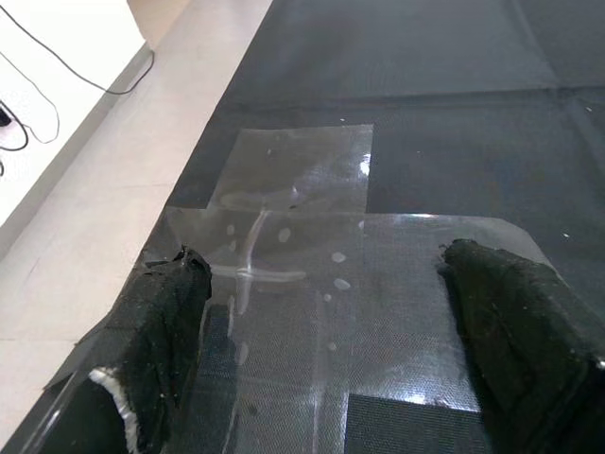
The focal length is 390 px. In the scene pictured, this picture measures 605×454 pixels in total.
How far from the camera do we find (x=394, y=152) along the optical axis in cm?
18.0

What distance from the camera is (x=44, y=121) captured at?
113.8 cm

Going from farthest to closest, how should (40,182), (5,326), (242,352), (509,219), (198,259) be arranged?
(40,182) → (5,326) → (509,219) → (242,352) → (198,259)

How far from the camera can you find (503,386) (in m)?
0.076

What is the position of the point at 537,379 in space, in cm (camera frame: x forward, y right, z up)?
(6.6, 4.0, -2.6)

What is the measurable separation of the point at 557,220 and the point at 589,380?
101 mm

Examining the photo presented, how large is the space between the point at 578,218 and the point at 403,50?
15.1cm

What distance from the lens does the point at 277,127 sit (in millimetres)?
207

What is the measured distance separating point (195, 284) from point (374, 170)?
0.109 metres

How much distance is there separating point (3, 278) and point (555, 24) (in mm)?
1183

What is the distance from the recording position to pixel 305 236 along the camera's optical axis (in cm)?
15.4

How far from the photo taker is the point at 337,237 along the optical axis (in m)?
0.151

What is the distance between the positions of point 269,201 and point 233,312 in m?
0.056

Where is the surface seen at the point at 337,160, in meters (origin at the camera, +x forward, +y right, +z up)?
(0.182, 0.015, 0.031)

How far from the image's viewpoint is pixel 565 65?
206 mm

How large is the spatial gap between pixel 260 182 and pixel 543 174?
12.1 centimetres

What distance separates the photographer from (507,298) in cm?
7.6

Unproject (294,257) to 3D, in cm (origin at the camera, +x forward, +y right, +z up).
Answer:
(14.7, -0.4, -1.2)

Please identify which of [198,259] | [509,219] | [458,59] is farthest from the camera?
[458,59]

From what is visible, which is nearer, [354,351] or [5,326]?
[354,351]

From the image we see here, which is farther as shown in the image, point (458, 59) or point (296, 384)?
point (458, 59)

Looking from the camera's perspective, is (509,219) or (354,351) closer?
(354,351)

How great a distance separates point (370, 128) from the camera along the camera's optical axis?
195mm
